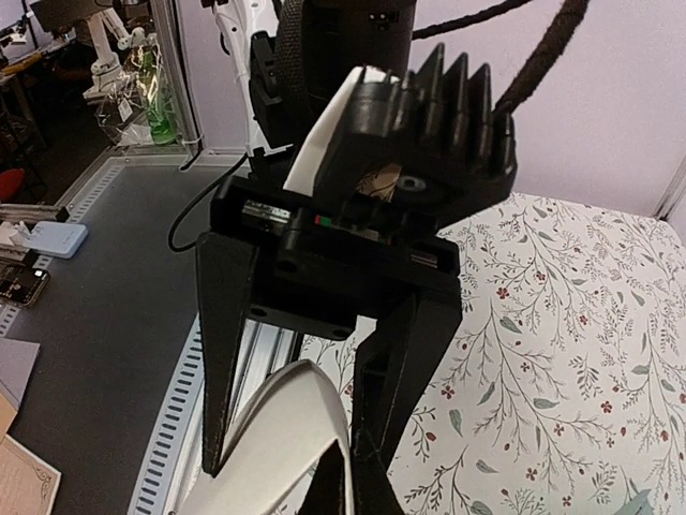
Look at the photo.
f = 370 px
Question: I'm trying to tell which is farther from the camera, the point at [330, 291] or the point at [79, 83]. Reply in plain English.
Answer: The point at [79, 83] is deeper.

Question: Estimate the true distance between the point at [604, 170] and the point at [79, 83]. Reply in plain English.
Answer: approx 150.8 inches

Question: If you measured from the camera, how much farther would the point at [99, 246] be than the point at [497, 468]? Reply in plain English.
Answer: Just about 8.2 inches.

Question: What distance is the point at [604, 170] from the camera at? Reply in plain English.
Answer: About 23.0 inches from the camera.

Question: Length of the straight line joining the point at [99, 246] and the point at [580, 196]? Reply in plain English.
Answer: It comes to 35.8 inches.

Question: How far does the point at [580, 196] lie from the point of view of this shot? Reply in plain English.
Answer: About 25.2 inches.

Question: Estimate the camera's range to the point at [605, 394]. Reply in plain English.
Answer: The camera is 13.7 inches from the point at [605, 394].

Question: If I drew a straight line from the point at [330, 291] to the point at [497, 468], how long would it be? Reply in plain English.
Answer: 12.2 inches or so.

